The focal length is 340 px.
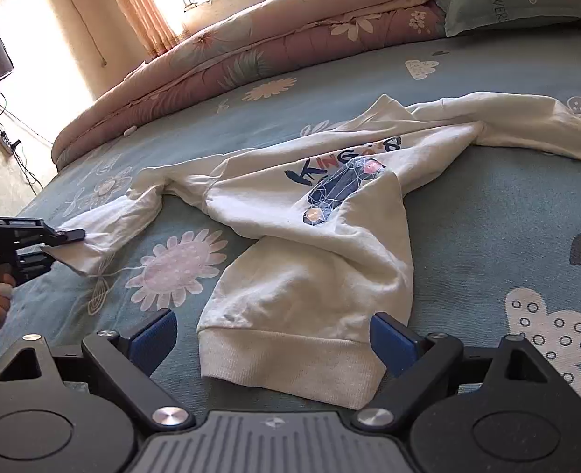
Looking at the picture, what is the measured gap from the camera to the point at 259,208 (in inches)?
16.35

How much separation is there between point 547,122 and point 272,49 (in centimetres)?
80.7

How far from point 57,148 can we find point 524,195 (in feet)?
5.762

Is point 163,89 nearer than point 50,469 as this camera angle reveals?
No

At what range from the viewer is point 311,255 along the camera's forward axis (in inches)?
11.12

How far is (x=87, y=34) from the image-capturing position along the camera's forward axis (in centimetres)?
206.0

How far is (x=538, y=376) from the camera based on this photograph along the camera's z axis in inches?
2.63

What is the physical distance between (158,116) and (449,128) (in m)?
1.017

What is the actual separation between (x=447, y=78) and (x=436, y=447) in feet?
2.113

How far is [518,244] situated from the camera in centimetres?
25.2

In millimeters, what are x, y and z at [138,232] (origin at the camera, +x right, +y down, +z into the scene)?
(-236, -6, 506)

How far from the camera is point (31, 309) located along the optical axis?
0.470 meters

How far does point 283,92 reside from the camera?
77.9 centimetres

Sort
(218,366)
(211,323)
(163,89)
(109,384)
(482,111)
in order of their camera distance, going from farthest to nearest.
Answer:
(163,89)
(482,111)
(211,323)
(218,366)
(109,384)

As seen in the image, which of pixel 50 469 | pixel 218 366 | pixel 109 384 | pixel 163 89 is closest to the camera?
pixel 50 469

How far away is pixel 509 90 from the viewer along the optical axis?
44.0 cm

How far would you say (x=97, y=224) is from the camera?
48.9cm

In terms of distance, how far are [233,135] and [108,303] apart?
0.420m

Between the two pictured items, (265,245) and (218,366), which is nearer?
(218,366)

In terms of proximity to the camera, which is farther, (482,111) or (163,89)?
(163,89)

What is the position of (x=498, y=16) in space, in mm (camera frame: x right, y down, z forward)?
(493, -508, 581)

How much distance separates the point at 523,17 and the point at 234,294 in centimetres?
86.5

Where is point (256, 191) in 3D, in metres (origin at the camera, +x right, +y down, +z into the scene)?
(-0.044, -0.058, 0.445)
